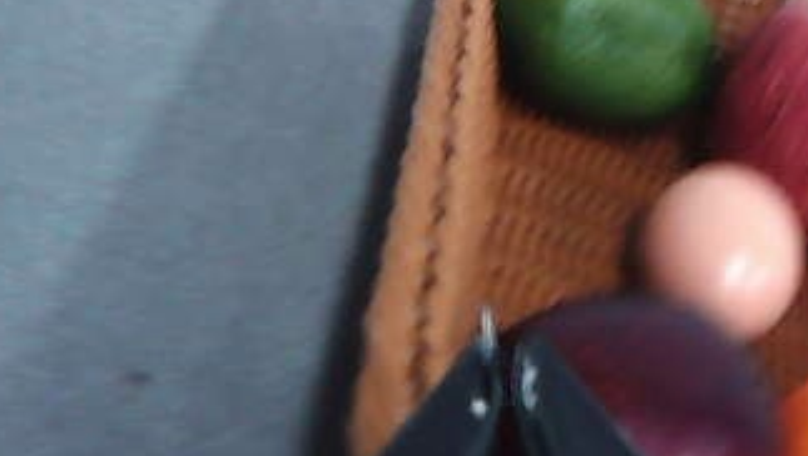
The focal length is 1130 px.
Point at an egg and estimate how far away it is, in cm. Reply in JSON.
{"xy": [721, 236], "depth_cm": 29.8}
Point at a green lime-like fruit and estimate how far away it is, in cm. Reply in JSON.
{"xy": [604, 28], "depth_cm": 35.4}
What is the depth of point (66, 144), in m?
0.294
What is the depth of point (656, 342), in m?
0.215
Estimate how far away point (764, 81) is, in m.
0.361
